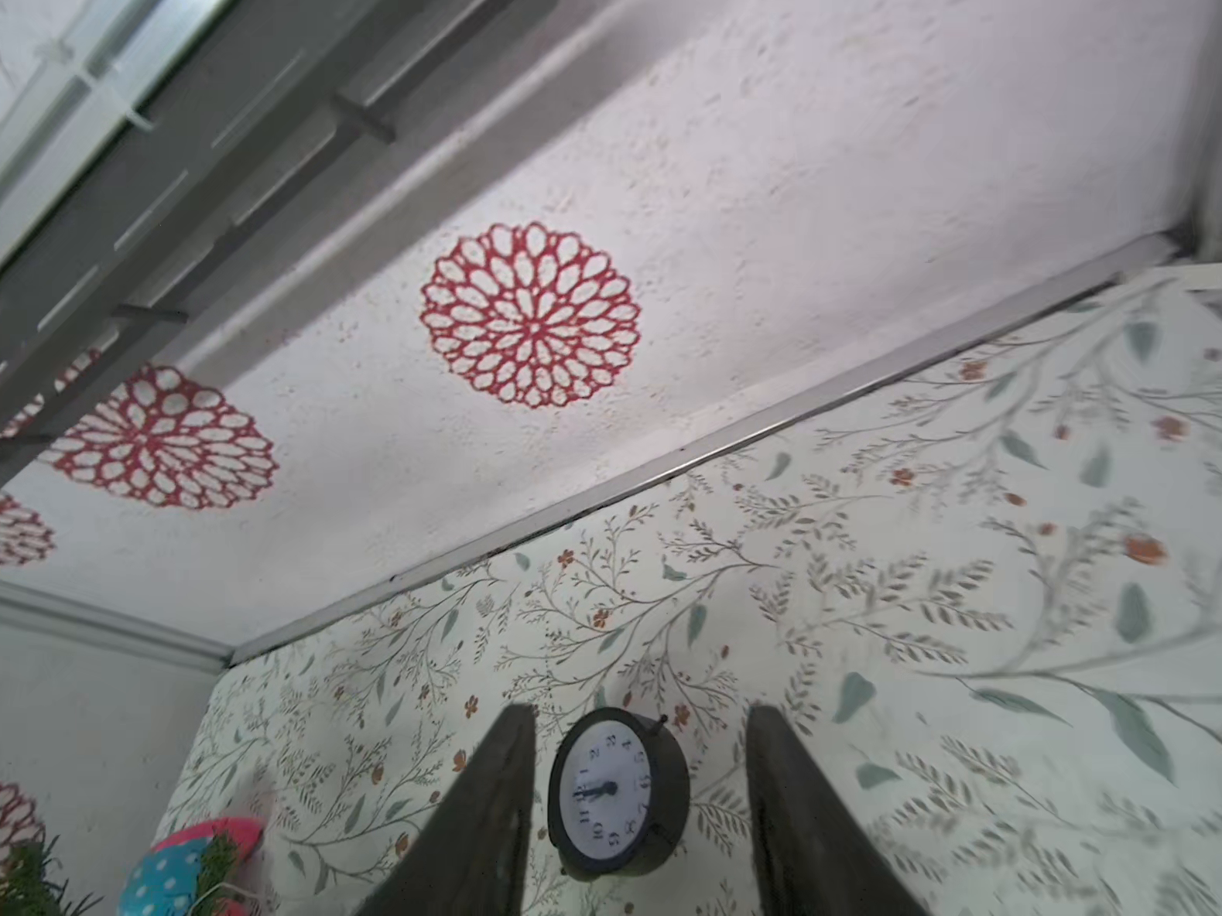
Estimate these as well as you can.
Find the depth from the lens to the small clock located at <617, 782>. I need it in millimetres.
336
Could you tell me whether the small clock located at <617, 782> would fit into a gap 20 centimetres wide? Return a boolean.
true
